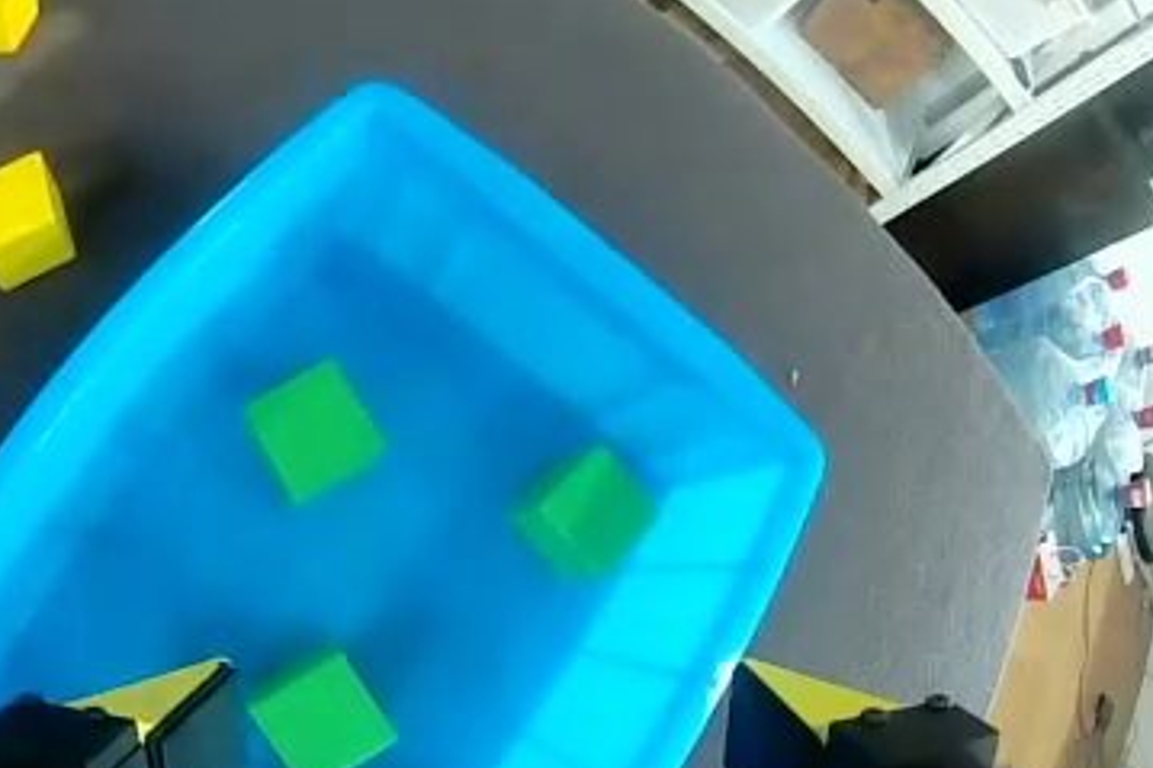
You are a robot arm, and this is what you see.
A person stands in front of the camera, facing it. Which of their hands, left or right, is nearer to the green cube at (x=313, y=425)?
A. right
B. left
A.
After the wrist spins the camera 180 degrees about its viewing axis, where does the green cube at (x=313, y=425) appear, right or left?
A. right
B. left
A.
